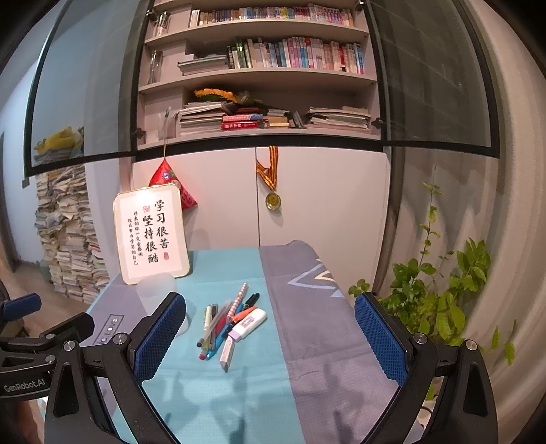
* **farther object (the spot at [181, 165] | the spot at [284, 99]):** spot at [284, 99]
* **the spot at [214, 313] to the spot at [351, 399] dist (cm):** 28
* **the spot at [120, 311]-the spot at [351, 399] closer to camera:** spot at [351, 399]
